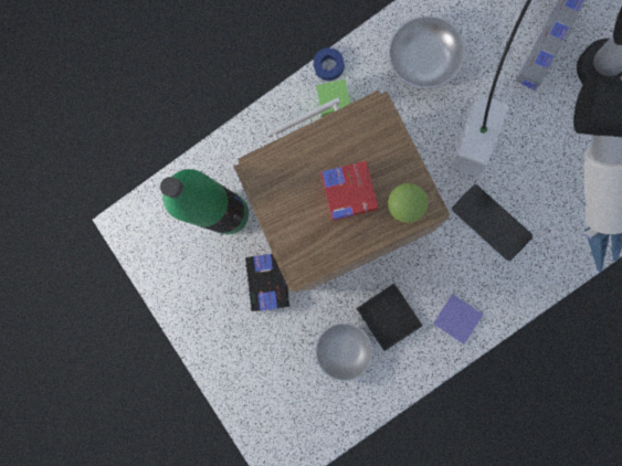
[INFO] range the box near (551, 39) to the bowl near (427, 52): 23.9 cm
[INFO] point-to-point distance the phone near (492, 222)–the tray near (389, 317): 27.4 cm
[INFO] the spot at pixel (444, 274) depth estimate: 101.9 cm
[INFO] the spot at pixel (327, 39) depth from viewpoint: 175.9 cm
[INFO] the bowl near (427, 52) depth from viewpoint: 106.2 cm
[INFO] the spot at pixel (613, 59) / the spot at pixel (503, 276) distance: 44.3 cm
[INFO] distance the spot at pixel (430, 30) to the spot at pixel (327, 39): 76.8 cm
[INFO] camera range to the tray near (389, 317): 102.2 cm
